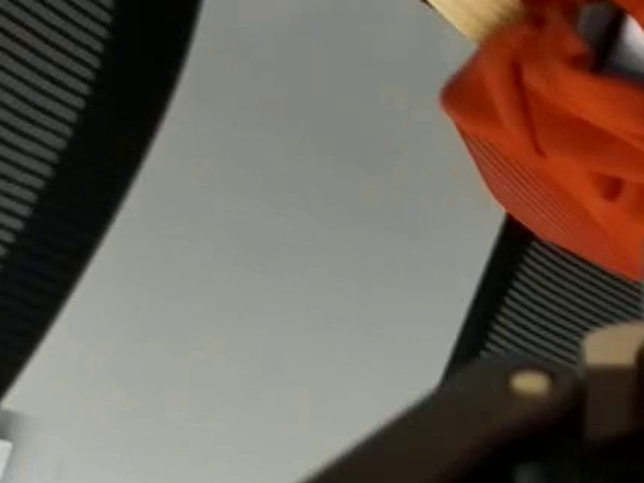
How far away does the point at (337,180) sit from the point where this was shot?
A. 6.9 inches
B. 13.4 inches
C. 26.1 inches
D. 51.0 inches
D
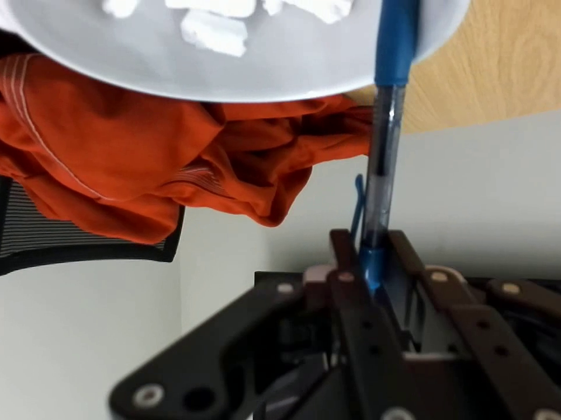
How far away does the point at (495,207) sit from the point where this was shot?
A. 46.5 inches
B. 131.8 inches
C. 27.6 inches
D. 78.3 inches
A
